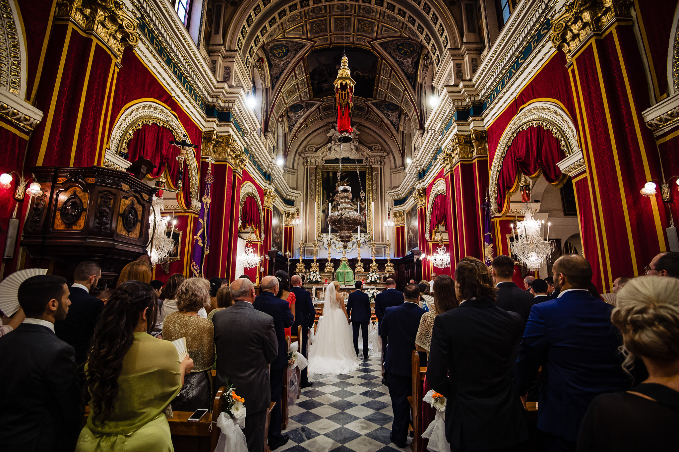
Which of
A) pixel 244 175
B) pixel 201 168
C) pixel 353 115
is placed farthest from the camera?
pixel 353 115

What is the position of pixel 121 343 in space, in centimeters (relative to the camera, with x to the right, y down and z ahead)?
(-93, 50, 142)

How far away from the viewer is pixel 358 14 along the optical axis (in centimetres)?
1116

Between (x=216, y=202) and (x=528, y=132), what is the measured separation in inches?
273

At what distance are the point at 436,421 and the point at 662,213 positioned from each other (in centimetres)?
334

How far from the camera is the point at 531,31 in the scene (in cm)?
581

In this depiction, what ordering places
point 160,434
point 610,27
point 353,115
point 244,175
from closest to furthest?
point 160,434 → point 610,27 → point 244,175 → point 353,115

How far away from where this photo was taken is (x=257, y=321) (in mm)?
2459

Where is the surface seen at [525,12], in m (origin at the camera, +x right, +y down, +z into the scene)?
(3.28, -3.77, 5.88)

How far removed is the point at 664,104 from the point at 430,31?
785cm

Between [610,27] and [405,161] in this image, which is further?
[405,161]

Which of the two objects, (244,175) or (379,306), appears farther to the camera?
(244,175)

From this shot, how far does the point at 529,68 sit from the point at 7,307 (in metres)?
7.47

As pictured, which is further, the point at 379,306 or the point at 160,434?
the point at 379,306

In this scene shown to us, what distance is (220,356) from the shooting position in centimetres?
244

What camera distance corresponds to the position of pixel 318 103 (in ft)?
53.9

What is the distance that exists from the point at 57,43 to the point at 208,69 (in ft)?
14.1

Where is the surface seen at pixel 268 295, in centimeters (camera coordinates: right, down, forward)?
(-75, 73, 352)

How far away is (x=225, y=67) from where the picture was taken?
8.73 meters

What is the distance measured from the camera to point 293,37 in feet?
38.2

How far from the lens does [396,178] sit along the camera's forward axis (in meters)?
17.8

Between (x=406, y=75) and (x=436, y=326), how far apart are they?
42.7 ft

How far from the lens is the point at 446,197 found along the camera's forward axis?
9.60 meters
